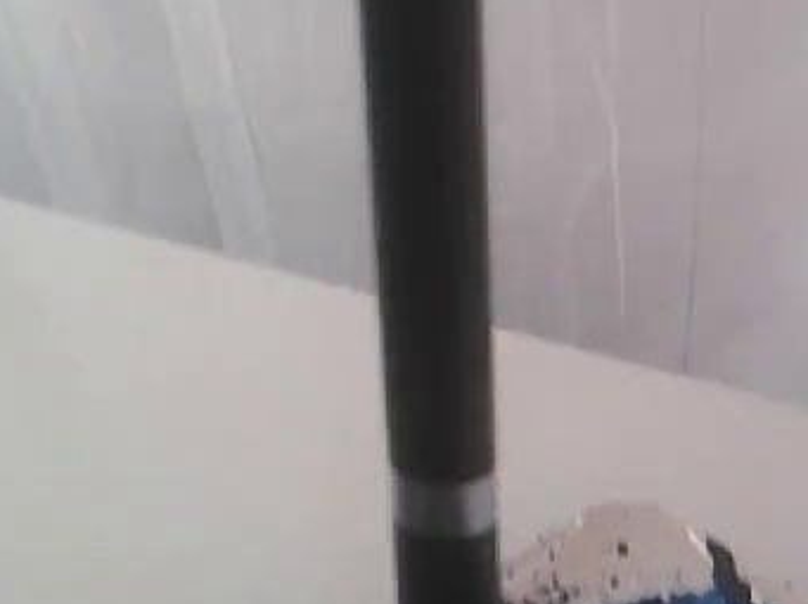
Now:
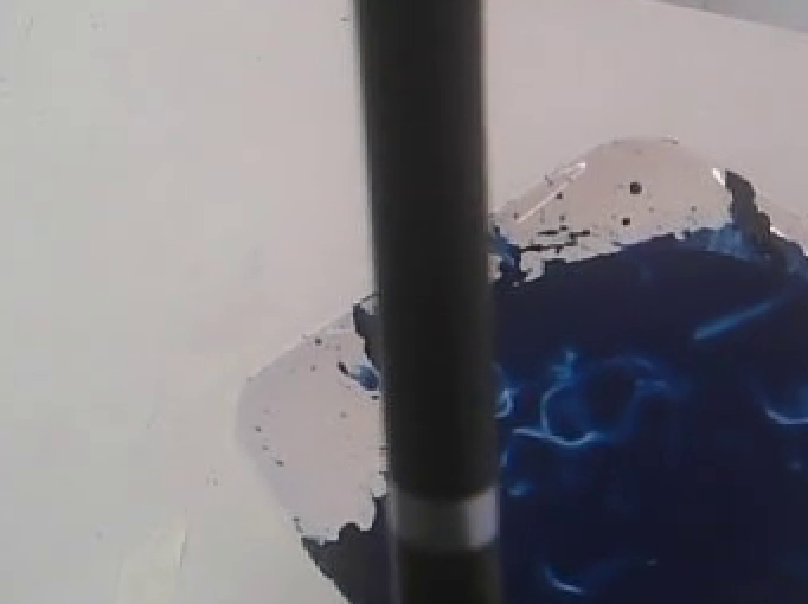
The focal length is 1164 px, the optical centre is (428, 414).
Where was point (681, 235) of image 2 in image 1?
[667, 599]
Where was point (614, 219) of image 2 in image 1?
[604, 579]
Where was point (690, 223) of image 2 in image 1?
[676, 587]
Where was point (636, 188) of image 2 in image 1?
[623, 550]
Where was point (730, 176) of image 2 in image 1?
[711, 544]
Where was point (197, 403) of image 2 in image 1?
out of view
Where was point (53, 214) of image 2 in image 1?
[71, 553]
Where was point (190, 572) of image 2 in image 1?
out of view
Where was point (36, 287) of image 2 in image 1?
out of view
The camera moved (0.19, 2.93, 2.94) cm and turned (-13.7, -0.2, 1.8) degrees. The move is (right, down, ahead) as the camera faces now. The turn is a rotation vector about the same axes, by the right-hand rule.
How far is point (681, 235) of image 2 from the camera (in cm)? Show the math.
Same point in image 1: (667, 599)
Lens distortion: small
With the camera's turn undone = (667, 599) rotated by (13.7, 0.2, -1.8) degrees = (671, 311)
Disparity in y = 311 - 235 = 76 px
Pixels from centre = 311 - 414 = -103 px
Depth = (focal length * move down - pixels from centre * move ahead) / disparity = (1164 * 2.93 - (-103) * 2.94) / 76 = (3410.52 - (-302.82)) / 76 = 3713.34 / 76 = 48.9 cm
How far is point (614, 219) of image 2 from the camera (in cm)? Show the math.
Same point in image 1: (604, 579)
Lens distortion: small
With the camera's turn undone = (604, 579) rotated by (13.7, 0.2, -1.8) degrees = (608, 294)
Disparity in y = 294 - 219 = 75 px
Pixels from centre = 294 - 414 = -120 px
Depth = (focal length * move down - pixels from centre * move ahead) / disparity = (1164 * 2.93 - (-120) * 2.94) / 75 = (3410.52 - (-352.8)) / 75 = 3763.32 / 75 = 50.2 cm
